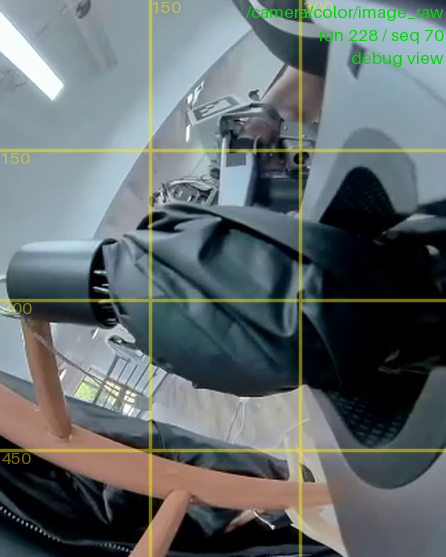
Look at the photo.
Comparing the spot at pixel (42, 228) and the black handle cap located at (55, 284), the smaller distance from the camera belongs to the black handle cap located at (55, 284).
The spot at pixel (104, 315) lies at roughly 9.4 cm from the camera.
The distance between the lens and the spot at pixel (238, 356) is 7.4 cm.
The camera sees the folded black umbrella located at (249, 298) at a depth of 7.3 cm.
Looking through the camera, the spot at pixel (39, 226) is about 235.0 cm away.
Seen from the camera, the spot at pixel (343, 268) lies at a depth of 7.5 cm.
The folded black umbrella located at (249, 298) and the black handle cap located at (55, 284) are 9.7 cm apart.
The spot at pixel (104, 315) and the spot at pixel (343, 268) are 11.0 cm apart.
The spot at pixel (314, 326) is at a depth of 7.0 cm.
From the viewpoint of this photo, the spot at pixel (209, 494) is 11.5 cm away.
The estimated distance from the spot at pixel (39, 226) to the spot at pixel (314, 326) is 359.3 cm.
